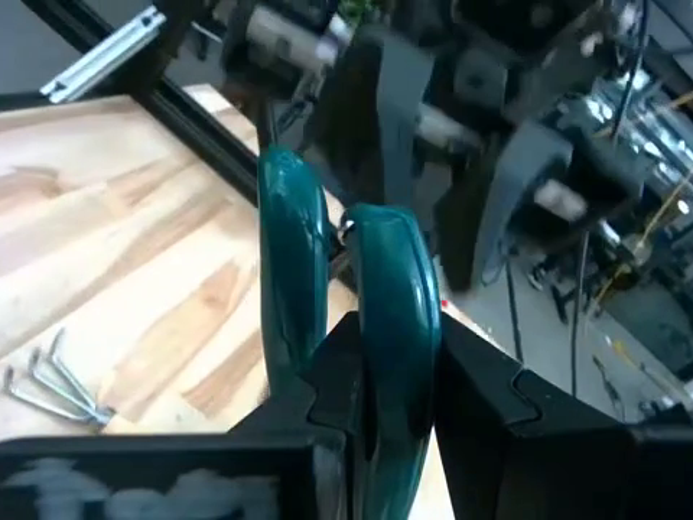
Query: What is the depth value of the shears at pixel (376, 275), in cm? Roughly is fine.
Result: Approximately 8 cm.
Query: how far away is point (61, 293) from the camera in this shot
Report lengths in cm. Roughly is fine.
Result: Approximately 34 cm.
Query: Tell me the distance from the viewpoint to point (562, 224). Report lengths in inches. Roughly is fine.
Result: Approximately 9 in.
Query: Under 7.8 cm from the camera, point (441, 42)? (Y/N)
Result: N.
